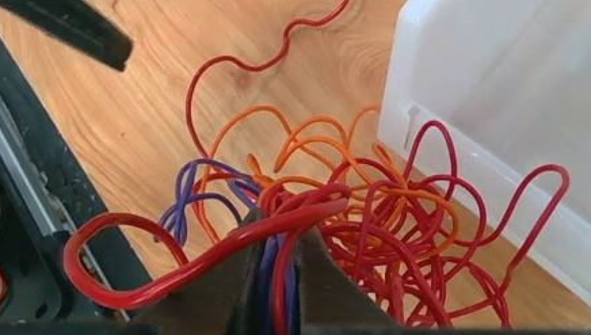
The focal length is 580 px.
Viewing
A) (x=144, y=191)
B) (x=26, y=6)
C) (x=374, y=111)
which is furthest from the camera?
(x=144, y=191)

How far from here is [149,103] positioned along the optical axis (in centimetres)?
36.1

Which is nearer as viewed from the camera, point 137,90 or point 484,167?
point 484,167

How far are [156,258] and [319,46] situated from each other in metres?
0.149

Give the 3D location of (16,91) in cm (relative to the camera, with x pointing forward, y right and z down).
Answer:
(45.5, -21.7, -5.9)

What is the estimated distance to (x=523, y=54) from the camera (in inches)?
10.13

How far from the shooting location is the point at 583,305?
0.743 feet

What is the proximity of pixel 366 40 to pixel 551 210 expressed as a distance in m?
0.139

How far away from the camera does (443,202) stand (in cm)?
19.9

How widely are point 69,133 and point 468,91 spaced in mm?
261

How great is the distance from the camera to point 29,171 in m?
0.409

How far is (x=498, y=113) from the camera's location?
0.257m

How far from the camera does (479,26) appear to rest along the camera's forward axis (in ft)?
0.748

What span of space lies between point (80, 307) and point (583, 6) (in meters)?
0.314

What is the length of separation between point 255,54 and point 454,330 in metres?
0.307

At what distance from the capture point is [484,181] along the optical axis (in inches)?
8.44

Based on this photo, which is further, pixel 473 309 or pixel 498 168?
pixel 473 309

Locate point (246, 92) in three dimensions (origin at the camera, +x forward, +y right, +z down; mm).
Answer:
(328, -27, -42)

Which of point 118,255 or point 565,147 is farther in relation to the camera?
point 118,255

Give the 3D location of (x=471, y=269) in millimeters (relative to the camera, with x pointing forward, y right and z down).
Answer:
(235, 71, 41)

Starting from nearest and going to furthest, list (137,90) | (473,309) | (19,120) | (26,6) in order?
(26,6) < (473,309) < (137,90) < (19,120)

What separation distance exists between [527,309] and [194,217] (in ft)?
0.583

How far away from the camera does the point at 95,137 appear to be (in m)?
0.377
